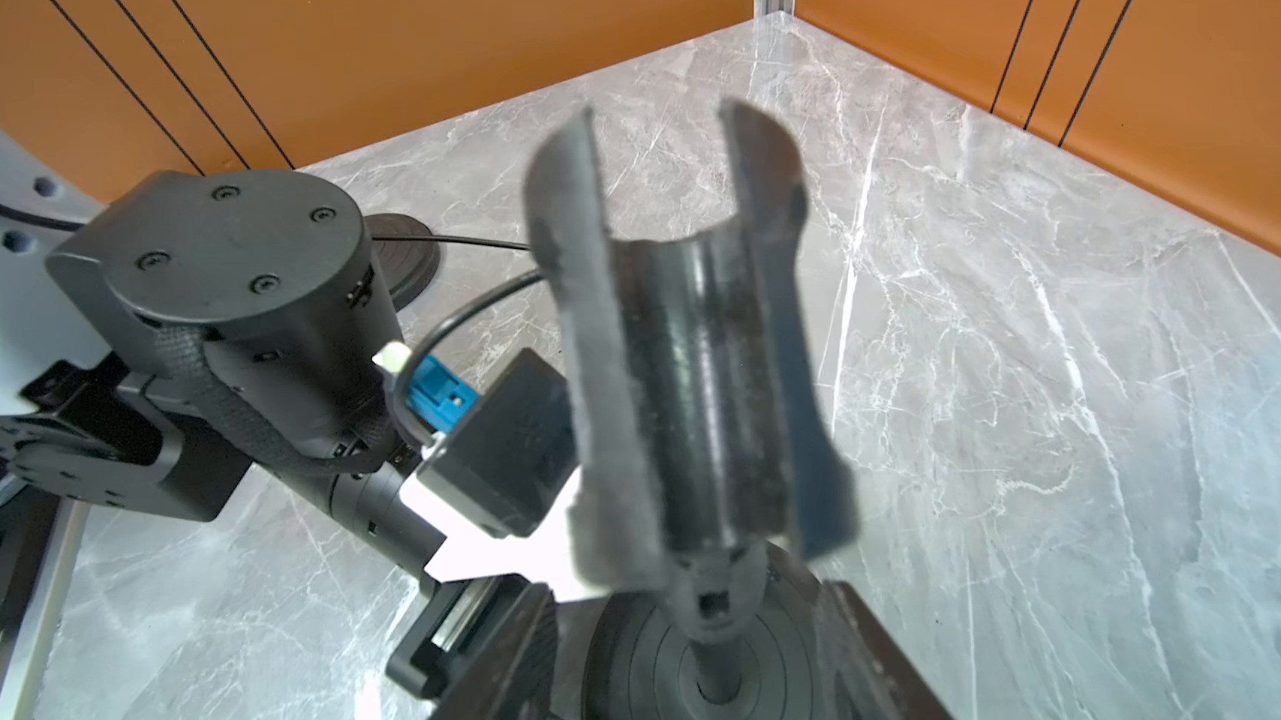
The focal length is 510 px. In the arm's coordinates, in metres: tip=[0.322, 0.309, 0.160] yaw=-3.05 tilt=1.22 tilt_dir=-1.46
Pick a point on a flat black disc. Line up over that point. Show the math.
Flat black disc: pixel (404, 256)
Where the gripper would land: (714, 718)
Offset right in the picture: about -0.222 m
Offset up in the picture: about 0.261 m
Picture right, in the arm's axes = (cos(yaw), sin(yaw)) = (cos(-3.05), sin(-3.05)) = (-0.996, -0.091)
Picture up, in the arm's axes = (-sin(yaw), cos(yaw)) = (0.091, -0.996)
Move = offset right * picture right + offset up * picture up = -0.222 * (-0.996, -0.091) + 0.261 * (0.091, -0.996) = (0.245, -0.240) m
New position = tip + move = (0.322, 0.309) + (0.245, -0.240) = (0.567, 0.069) m
Distance to move = sqrt(0.245^2 + (-0.240)^2) = 0.343 m
Already lined up (within 0.02 m)? 0.343 >= 0.02, so no
